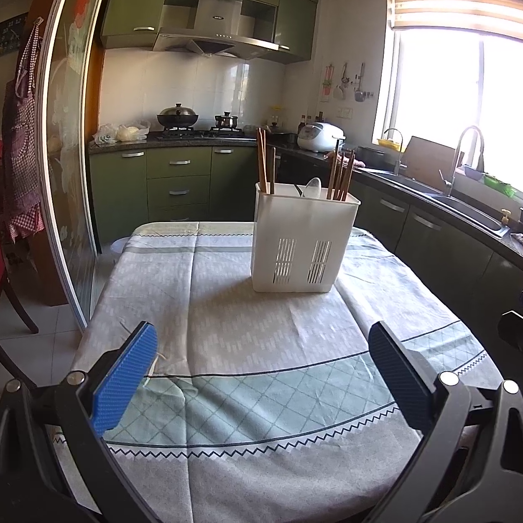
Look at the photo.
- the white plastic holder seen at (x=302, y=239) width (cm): 13.9
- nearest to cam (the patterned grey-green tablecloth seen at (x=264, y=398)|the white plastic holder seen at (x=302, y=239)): patterned grey-green tablecloth
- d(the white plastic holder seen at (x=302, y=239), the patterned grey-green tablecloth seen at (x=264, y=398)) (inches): 8.4
